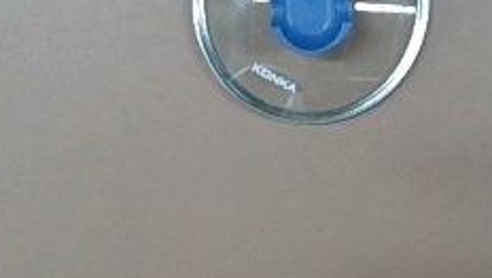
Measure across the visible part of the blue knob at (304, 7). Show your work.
Actual span ≈ 5.4 cm
Edge pixels: (272, 7), (353, 7)
Apparent span = 353 − 272 = 81 px
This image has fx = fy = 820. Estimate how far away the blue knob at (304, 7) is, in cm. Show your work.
Depth = focal length × actual span ÷ apparent span = 820 × 5.4 ÷ 81 = 54.7 cm
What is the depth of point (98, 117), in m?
0.626
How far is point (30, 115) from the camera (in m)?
0.627
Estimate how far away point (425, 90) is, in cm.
61.8
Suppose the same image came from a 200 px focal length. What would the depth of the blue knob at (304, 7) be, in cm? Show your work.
Depth = focal length × actual span ÷ apparent span = 200 × 5.4 ÷ 81 = 13.3 cm
